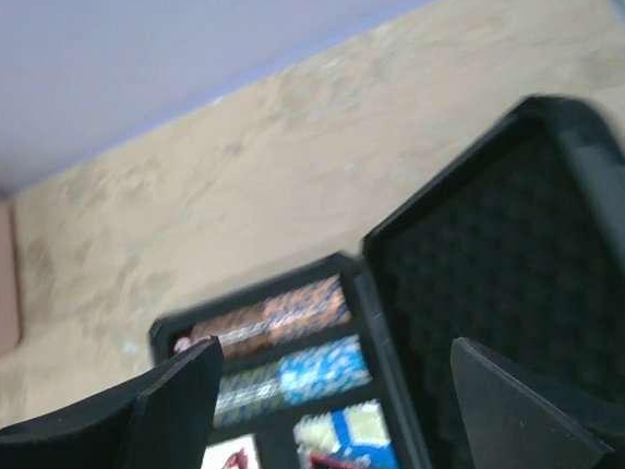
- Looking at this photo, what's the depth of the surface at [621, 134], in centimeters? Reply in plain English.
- In camera coordinates, the surface at [621, 134] has a depth of 39.7 centimeters.
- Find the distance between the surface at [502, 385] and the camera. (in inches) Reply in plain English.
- Measured from the camera, the surface at [502, 385] is 3.9 inches away.
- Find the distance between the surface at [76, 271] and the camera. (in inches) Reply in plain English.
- The surface at [76, 271] is at a depth of 22.1 inches.
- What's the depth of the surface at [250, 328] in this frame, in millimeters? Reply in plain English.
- The camera is separated from the surface at [250, 328] by 403 millimeters.
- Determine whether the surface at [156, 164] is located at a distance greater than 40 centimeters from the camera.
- yes
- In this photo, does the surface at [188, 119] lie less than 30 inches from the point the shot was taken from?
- yes
